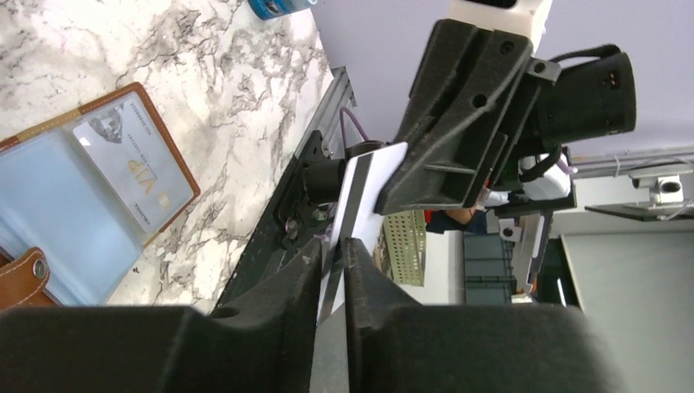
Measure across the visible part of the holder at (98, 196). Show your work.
True size ≈ 10.2 cm
Edge pixels: (47, 122), (129, 269)
Apparent size = √((129 - 47)² + (269 - 122)²) = 168 px
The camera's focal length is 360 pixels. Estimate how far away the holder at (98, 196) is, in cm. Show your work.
Depth = focal length · true size / apparent size = 360 · 10.2 / 168 = 21.9 cm
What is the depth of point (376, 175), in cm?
15.4
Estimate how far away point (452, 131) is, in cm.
18.2
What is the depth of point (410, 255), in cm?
95.4
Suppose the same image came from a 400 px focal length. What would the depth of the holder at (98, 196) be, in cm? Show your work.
Depth = focal length · true size / apparent size = 400 · 10.2 / 168 = 24.3 cm
